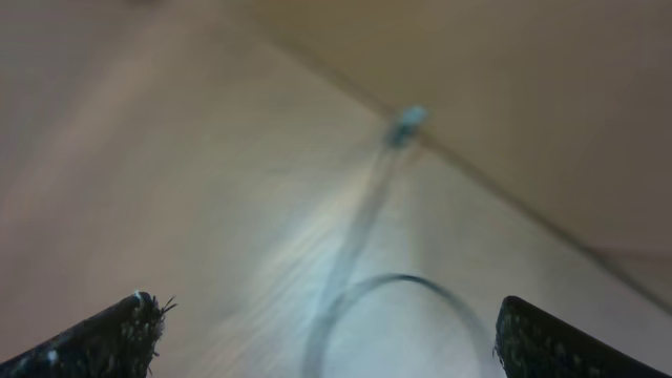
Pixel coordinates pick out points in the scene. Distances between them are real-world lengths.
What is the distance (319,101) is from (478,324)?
28.0 centimetres

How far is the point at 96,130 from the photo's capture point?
47.1 cm

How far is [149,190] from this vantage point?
429mm

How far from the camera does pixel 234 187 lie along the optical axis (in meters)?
0.398

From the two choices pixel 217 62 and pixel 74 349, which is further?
pixel 217 62

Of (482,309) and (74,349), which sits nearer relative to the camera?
(74,349)

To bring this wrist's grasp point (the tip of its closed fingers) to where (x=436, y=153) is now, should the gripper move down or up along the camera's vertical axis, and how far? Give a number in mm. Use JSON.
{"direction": "up", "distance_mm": 69}

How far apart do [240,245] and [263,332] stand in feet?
0.315

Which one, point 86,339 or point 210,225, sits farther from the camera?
point 210,225

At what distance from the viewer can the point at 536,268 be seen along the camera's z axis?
0.306 m

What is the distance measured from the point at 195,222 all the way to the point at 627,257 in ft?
1.400

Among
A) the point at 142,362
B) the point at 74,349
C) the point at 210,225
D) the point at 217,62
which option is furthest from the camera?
the point at 217,62

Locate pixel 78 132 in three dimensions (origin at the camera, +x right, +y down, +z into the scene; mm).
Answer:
(-362, -77, 479)

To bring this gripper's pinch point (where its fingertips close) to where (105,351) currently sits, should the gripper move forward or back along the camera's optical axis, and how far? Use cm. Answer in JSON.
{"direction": "back", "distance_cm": 2.3}

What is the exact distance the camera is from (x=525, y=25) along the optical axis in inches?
11.39

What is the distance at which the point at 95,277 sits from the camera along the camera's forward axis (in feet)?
1.399

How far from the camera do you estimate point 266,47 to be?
0.422 meters

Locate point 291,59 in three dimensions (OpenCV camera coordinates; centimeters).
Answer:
(-5.0, -15.5, 41.1)

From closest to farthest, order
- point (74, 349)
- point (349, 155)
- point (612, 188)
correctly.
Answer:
point (74, 349), point (612, 188), point (349, 155)

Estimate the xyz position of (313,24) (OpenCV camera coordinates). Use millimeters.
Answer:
(-21, -177, 369)

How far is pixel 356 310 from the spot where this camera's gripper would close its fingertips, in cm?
26.1

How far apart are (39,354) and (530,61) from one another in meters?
0.348

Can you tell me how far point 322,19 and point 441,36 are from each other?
0.419 feet

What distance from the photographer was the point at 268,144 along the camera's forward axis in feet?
1.305

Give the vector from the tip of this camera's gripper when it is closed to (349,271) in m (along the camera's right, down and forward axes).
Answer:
(0.017, 0.051, 0.253)

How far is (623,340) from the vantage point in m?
0.281

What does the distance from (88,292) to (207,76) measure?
312 millimetres
